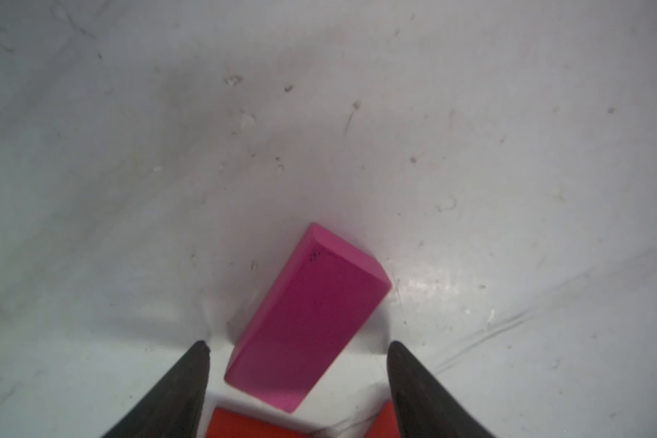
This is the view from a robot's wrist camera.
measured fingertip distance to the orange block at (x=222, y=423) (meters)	0.05
